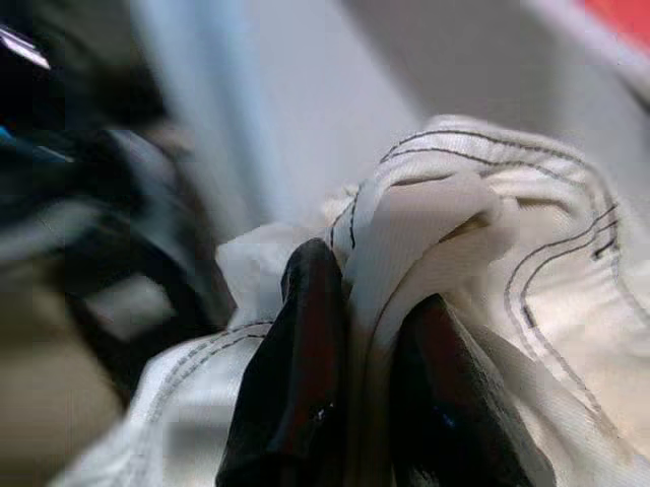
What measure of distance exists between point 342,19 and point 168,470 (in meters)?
0.242

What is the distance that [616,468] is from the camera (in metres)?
0.073

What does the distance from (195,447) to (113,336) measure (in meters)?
0.453

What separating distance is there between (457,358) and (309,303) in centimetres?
2.4

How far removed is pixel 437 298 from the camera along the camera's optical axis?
6.9cm

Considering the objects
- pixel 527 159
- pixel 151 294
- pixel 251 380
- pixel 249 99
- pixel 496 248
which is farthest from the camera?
pixel 151 294

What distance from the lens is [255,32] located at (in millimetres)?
227

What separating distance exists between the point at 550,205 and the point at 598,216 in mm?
16

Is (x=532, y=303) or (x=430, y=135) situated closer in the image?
(x=430, y=135)

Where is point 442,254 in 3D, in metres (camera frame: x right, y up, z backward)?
(0.021, -0.003, -0.073)

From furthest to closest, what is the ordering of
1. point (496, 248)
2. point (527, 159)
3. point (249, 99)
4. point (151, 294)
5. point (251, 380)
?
point (151, 294) → point (249, 99) → point (527, 159) → point (496, 248) → point (251, 380)

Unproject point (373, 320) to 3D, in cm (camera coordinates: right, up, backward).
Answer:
(0.8, -1.3, -6.7)

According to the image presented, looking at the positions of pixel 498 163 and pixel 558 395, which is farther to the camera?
pixel 498 163

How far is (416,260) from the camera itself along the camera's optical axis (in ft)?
0.230

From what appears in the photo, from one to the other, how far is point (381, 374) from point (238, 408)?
2.3cm

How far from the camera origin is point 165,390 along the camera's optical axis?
0.108 metres

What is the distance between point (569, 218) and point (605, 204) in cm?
1.1

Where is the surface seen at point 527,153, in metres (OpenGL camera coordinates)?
(0.051, 0.022, -0.103)

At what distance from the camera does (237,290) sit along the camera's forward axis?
0.133 metres

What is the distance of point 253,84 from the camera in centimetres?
23.9

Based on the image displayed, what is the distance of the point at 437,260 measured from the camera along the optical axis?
0.236 ft

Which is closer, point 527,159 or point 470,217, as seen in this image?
point 470,217

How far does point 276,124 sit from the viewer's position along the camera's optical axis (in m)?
0.255
